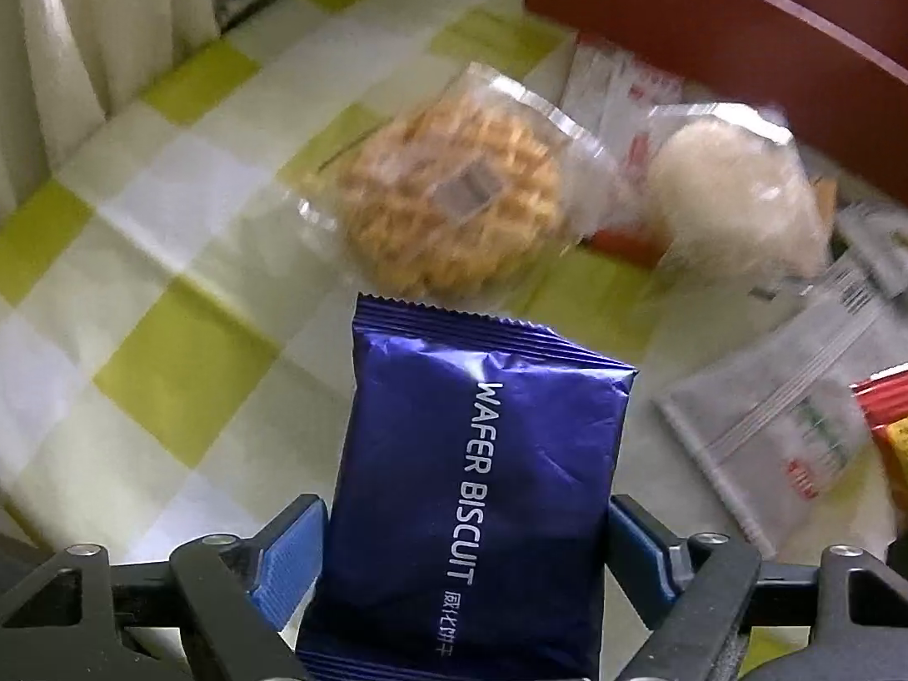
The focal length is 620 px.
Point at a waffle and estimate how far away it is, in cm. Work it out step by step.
Position in the image: (450, 196)
Edge pixels: (352, 247), (549, 149)
Apparent span = √((549 − 352)² + (247 − 149)²) = 220 px
Physical span ≈ 8.3 cm
Depth = focal length × physical span / apparent span = 620 × 8.3 / 220 = 23.4 cm
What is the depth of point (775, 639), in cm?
18.9
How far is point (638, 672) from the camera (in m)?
0.07
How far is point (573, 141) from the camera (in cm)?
22.7
